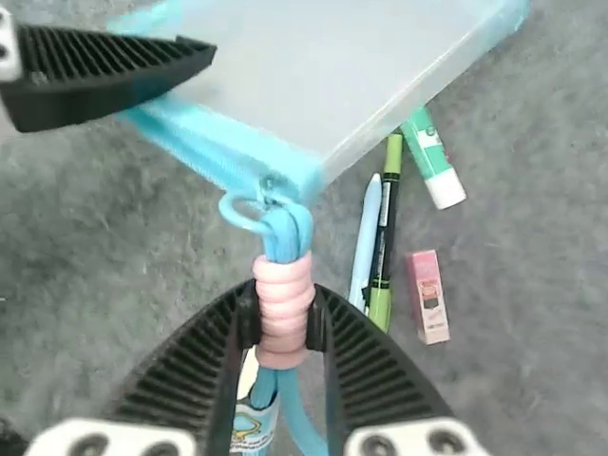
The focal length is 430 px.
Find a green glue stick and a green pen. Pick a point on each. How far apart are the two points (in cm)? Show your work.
Green glue stick: at (432, 161), depth: about 27.1 cm
Green pen: at (386, 238), depth: about 27.5 cm
Gap across the image: about 5.7 cm
Depth gap = 27.5 - 27.1 = 0.4 cm
Total distance = sqrt(gap across the image^2 + depth gap^2) = sqrt(5.7^2 + 0.4^2) = 5.7 cm
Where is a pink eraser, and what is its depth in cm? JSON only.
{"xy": [427, 295], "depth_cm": 27.3}
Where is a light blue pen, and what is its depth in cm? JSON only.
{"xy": [364, 242], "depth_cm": 27.4}
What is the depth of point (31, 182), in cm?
25.1
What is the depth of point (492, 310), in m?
0.294
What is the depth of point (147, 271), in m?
0.260
